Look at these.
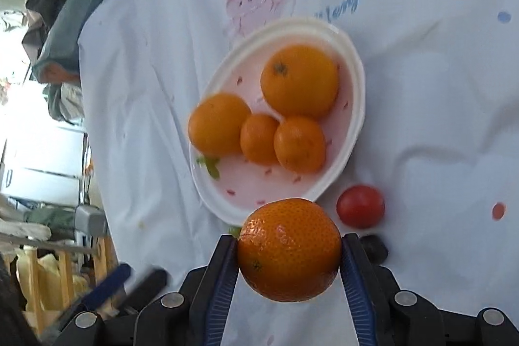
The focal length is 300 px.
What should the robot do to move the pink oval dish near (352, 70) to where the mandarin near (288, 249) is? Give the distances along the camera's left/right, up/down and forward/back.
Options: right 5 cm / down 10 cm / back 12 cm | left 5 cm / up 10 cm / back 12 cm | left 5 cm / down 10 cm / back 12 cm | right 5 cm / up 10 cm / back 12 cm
left 5 cm / down 10 cm / back 12 cm
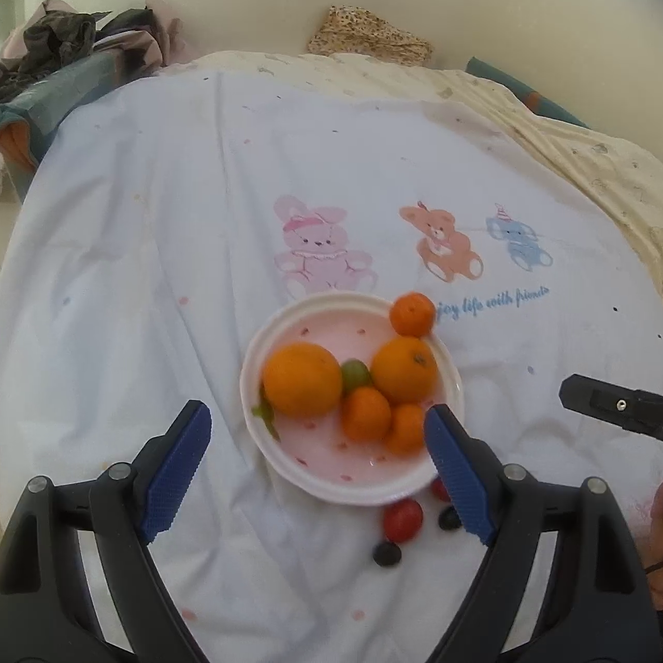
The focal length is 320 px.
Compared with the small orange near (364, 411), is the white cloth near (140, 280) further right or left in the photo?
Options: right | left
left
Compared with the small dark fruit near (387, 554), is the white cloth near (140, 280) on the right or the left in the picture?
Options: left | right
left
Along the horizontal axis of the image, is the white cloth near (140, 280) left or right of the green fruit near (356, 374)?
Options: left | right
left
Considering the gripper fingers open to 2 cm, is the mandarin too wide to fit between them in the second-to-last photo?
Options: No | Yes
Yes
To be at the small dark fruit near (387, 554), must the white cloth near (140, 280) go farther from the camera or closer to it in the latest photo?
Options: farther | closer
closer
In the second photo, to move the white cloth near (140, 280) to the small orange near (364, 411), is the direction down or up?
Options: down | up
down
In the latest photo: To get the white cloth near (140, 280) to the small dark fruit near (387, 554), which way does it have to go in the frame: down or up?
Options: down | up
down
